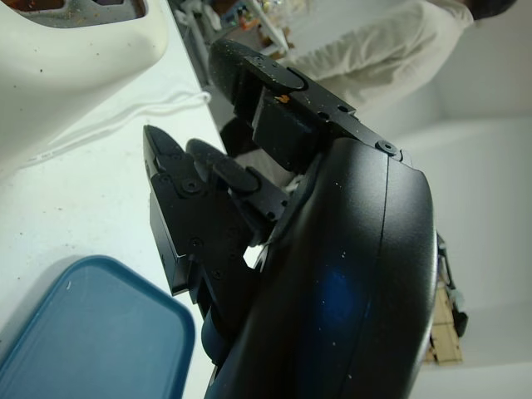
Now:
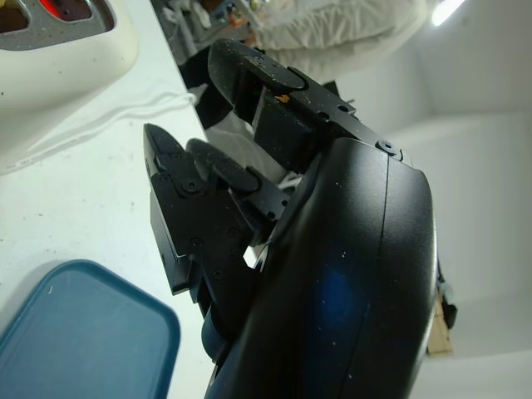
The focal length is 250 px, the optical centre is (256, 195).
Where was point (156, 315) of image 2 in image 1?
[172, 314]
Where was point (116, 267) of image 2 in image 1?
[133, 264]
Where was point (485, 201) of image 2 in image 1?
[498, 206]
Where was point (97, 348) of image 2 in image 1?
[114, 346]
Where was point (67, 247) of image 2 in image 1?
[86, 242]
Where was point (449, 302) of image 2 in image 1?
[459, 310]
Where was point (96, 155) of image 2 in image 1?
[115, 151]
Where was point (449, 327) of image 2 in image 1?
[459, 336]
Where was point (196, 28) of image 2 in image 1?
[207, 30]
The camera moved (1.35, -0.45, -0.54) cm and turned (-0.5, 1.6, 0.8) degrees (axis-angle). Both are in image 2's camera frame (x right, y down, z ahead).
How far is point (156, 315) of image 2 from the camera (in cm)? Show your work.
Match in image 1: (172, 314)
Lens distortion: small
With the camera's turn undone = (172, 314) rotated by (0.5, -1.6, -0.8) degrees = (166, 314)
Parallax in x = 166 − 156 = 10 px
Pixels from centre = 166 − 256 = -90 px
Depth = (focal length × move right − pixels from centre × move ahead) ÷ parallax = (250 × 1.35 − (-90) × (-0.54)) ÷ 10 = (337.5 − 48.6) ÷ 10 = 288.9 ÷ 10 = 28.9 cm
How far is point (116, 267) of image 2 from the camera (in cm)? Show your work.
Match in image 1: (133, 264)
Lens distortion: small
With the camera's turn undone = (133, 264) rotated by (0.5, -1.6, -0.8) degrees = (125, 264)
Parallax in x = 125 − 116 = 9 px, too small to triangulate
Depth ≈ 27.2 cm
